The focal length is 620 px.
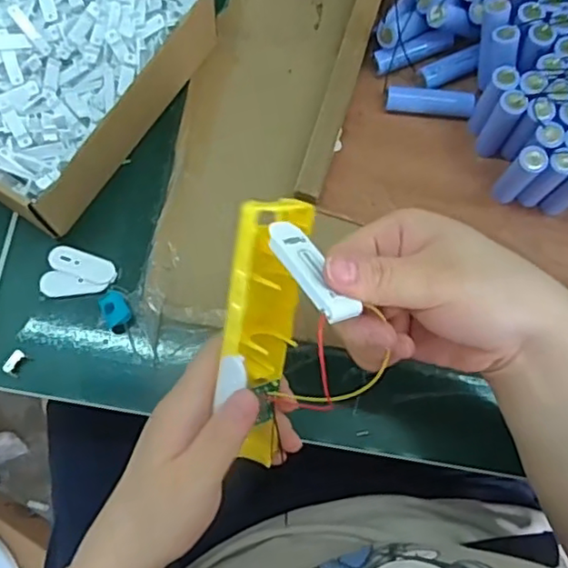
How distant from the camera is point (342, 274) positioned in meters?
0.27

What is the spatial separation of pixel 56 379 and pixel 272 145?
233 millimetres

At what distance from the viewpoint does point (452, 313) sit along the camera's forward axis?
0.948ft

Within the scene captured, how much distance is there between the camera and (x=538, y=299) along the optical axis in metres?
0.29

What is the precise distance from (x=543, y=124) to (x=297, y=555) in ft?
1.08

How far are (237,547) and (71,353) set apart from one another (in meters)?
0.18

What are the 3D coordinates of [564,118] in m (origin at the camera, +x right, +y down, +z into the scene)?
(0.183, -0.108, 0.417)

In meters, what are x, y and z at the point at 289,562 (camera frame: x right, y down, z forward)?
(0.003, 0.189, 0.416)

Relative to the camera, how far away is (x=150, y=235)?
45.4 centimetres

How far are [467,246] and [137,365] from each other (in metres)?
0.25

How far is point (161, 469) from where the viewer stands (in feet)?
1.00

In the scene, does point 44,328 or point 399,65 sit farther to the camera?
point 399,65

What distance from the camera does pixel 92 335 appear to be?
1.426 ft

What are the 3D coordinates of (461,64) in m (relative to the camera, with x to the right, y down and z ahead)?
(0.134, -0.167, 0.482)

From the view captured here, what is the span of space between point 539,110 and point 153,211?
0.905 ft

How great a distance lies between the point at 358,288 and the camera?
278 millimetres

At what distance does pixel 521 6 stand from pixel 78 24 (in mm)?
310

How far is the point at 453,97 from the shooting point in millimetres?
477

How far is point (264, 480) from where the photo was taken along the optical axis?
49.3cm
